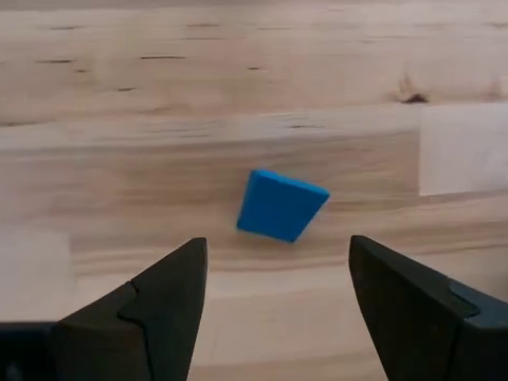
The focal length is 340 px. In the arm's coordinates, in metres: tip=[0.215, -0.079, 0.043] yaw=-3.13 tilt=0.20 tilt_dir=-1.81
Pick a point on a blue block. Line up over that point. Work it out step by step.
Blue block: pixel (284, 201)
Going straight down, the gripper lands at: (269, 215)
Gap right in the image ≈ 0.005 m
Gap up in the image ≈ 0.007 m
Image right, in the arm's axes = (cos(yaw), sin(yaw)) = (cos(-3.13), sin(-3.13)) = (-1.000, -0.012)
Image up, in the arm's axes = (-sin(yaw), cos(yaw)) = (0.012, -1.000)
Move = gap right * image right + gap up * image up = 0.005 * (-1.000, -0.012) + 0.007 * (0.012, -1.000) = (-0.005, -0.007) m
Goal = tip + move = (0.215, -0.079) + (-0.005, -0.007) = (0.210, -0.086) m
Distance to move = sqrt((-0.005)^2 + (-0.007)^2) = 0.009 m
Already lined up (within 0.02 m)? 0.009 < 0.02, so yes
